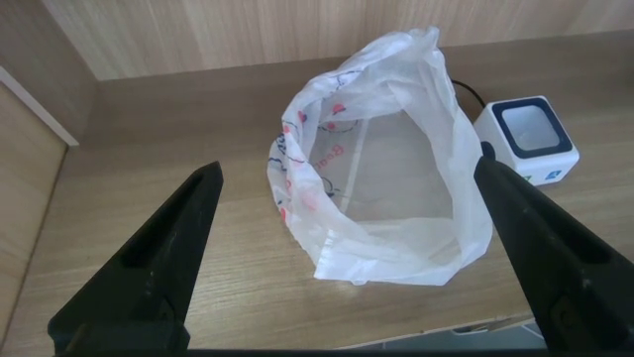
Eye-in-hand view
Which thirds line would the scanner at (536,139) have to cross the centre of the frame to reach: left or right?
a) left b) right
a) left
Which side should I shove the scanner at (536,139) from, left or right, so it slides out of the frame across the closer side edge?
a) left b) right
a) left
